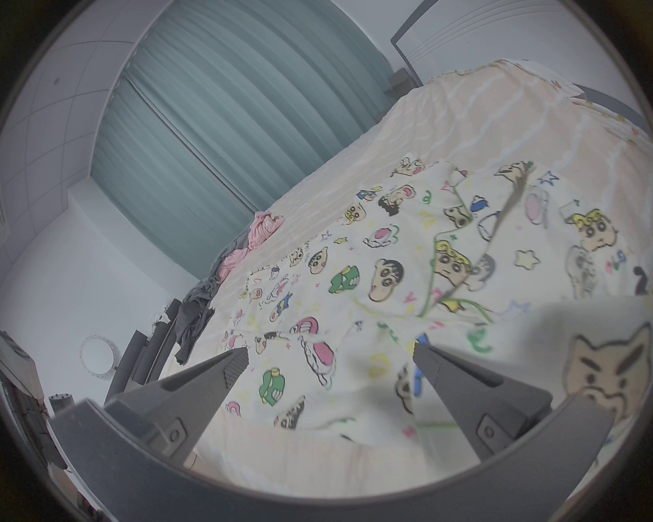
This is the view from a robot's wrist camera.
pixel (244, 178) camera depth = 144 cm
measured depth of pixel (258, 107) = 107 cm
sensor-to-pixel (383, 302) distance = 16 cm
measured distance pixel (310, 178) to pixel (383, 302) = 104 cm
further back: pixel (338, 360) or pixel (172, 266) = pixel (172, 266)
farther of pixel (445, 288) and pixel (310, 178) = pixel (310, 178)
